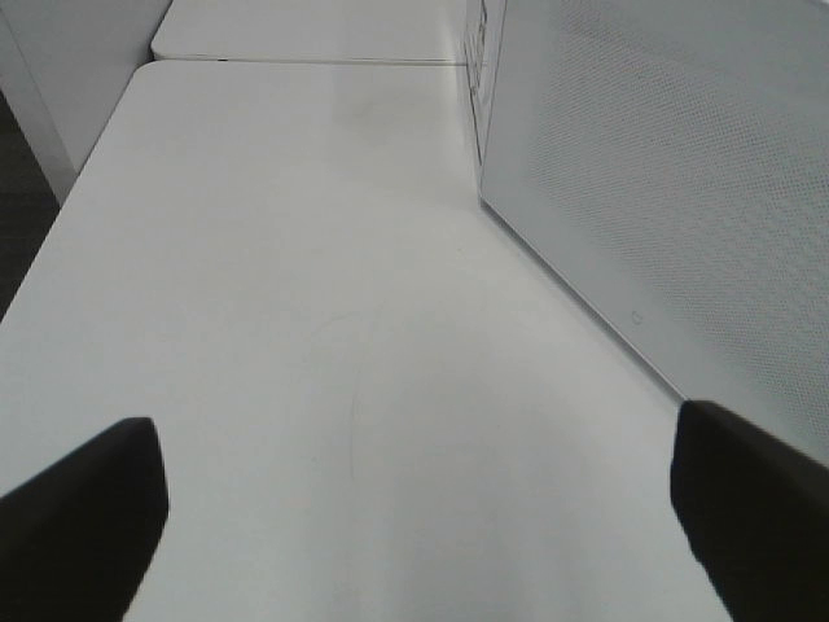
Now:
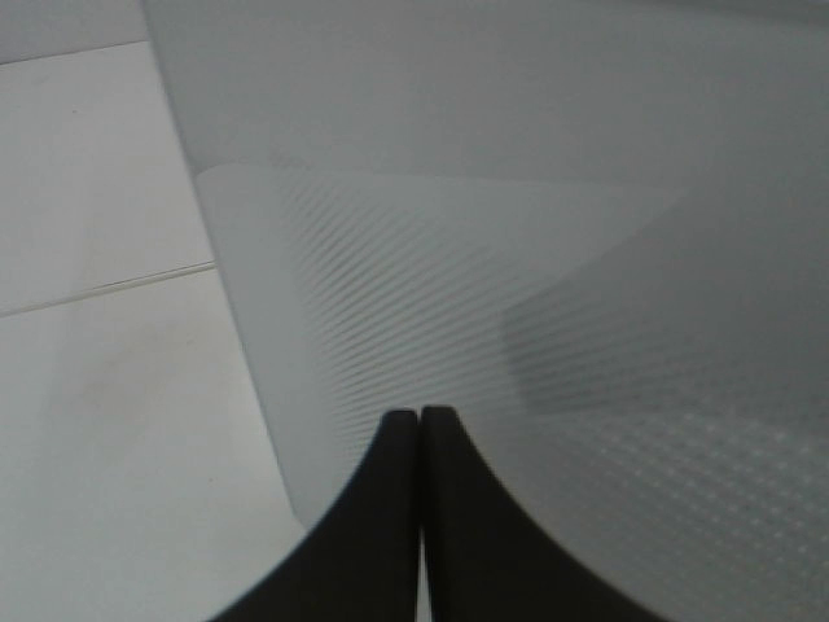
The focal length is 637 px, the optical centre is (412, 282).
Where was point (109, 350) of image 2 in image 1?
[370, 97]
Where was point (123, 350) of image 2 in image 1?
[378, 99]
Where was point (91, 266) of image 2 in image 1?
[354, 46]
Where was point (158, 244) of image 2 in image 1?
[397, 41]
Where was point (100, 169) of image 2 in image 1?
out of view
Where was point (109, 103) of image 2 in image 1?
out of view
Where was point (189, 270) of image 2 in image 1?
[418, 62]
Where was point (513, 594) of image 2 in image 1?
on the gripper
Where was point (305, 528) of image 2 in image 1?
[480, 205]
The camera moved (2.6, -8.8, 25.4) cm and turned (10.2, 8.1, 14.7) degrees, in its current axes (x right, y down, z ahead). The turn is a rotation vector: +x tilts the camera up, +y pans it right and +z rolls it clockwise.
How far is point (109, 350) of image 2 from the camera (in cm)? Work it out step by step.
Same point in image 1: (370, 97)
Lens distortion: small
Without the rotation = (370, 97) rotated by (-10.2, -8.1, -14.7) degrees = (251, 239)
Disparity in x = 251 - 109 = 142 px
Pixels from centre = 251 - 412 = -161 px
Depth = (focal length * move right - pixels from centre * move ahead) / disparity = (637 * 2.6 - (-161) * 25.4) / 142 = (1656.2 - (-4089.4)) / 142 = 5745.6 / 142 = 40.5 cm
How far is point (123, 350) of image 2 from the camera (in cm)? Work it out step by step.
Same point in image 1: (378, 99)
Lens distortion: small
Without the rotation = (378, 99) rotated by (-10.2, -8.1, -14.7) degrees = (259, 239)
Disparity in x = 259 - 123 = 136 px
Pixels from centre = 259 - 412 = -153 px
Depth = (focal length * move right - pixels from centre * move ahead) / disparity = (637 * 2.6 - (-153) * 25.4) / 136 = (1656.2 - (-3886.2)) / 136 = 5542.4 / 136 = 40.8 cm
